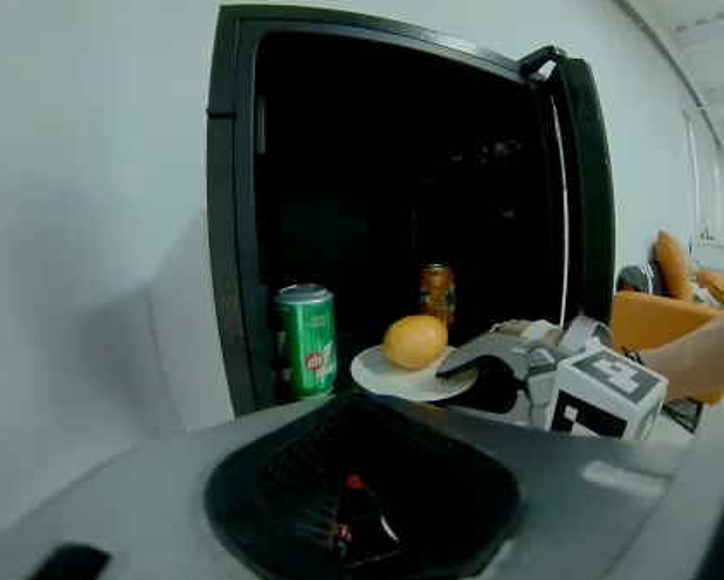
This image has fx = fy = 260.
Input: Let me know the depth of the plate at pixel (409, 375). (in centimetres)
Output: About 29.8 cm.
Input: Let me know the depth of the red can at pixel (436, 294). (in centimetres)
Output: About 43.1 cm.
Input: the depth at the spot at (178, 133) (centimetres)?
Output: About 41.5 cm.
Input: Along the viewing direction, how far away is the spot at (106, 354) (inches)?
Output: About 12.6 in.
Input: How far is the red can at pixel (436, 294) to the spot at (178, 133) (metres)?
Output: About 0.608 m.
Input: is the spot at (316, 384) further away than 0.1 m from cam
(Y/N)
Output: Y.
